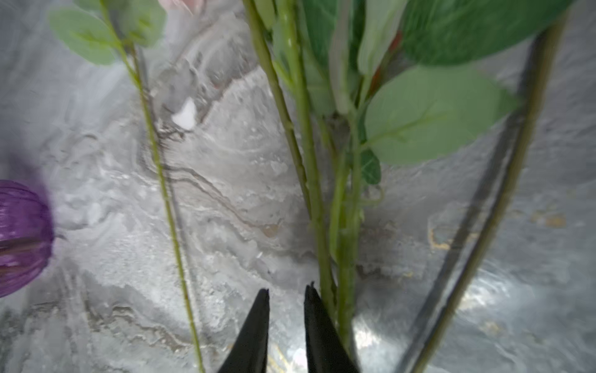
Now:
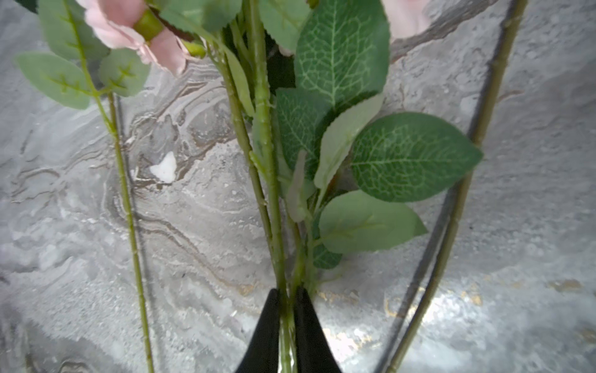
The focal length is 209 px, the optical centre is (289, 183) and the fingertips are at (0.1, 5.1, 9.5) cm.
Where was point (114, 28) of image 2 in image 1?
out of view
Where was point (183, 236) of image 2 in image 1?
[207, 181]
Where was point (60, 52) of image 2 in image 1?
[82, 4]
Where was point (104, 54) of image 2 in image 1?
[123, 5]
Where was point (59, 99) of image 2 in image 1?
[87, 57]
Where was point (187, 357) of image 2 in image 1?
[217, 300]
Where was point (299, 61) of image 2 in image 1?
out of view
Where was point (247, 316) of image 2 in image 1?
[272, 257]
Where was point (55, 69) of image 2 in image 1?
[82, 24]
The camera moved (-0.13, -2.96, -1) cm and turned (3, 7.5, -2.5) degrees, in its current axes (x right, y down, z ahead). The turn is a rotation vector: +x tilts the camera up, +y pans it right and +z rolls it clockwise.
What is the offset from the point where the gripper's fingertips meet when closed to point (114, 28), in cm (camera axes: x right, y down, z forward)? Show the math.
Same point in image 1: out of view, so can't triangulate
Depth ~ 10.0 cm
Right of the camera ~ -8.4 cm
Down from the camera ~ -6.9 cm
From the fingertips = (right, down, depth) - fingertips = (-8.4, -6.9, 10.0) - (0.1, 5.1, 9.5) = (-8.5, -12.0, 0.5) cm
Between the fingers? no
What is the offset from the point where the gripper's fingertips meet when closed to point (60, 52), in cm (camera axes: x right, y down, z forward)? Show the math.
Same point in image 1: (82, 4)
Lens distortion: small
Corrected for the turn = (82, 4) rotated by (-3, -7.5, 2.5) degrees = (41, -13)
Shift in y = -13 - 52 = -65 px
Pixels from centre = -13 - 183 = -196 px
Depth = (focal length * move down - pixels from centre * move ahead) / shift = (209 * (-2.96) - (-196) * (-1)) / (-65) = (-618.64 - 196) / (-65) = -814.64 / (-65) = 12.5 cm
Right of the camera ~ -13.8 cm
Down from the camera ~ -7.3 cm
From the fingertips = (right, down, depth) - fingertips = (-13.8, -7.3, 12.5) - (0.1, 5.1, 9.5) = (-13.9, -12.4, 3.0) cm
Between the fingers? no
